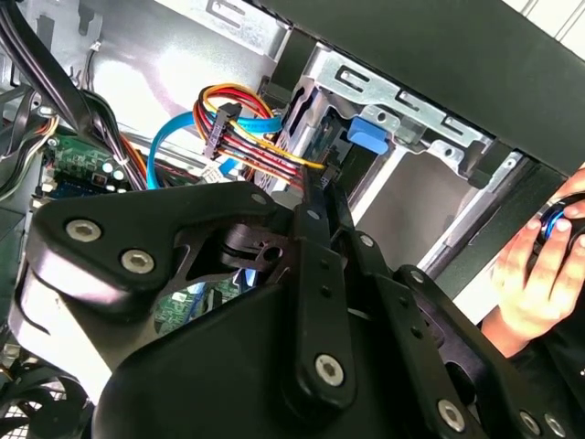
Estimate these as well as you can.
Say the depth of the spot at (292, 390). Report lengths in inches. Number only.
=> 2.4
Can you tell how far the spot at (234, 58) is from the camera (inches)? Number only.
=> 10.7
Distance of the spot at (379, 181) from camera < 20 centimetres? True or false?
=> True.
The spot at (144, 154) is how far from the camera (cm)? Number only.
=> 30.4
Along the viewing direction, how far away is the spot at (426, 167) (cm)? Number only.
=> 23.4
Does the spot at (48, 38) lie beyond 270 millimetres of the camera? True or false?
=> False.
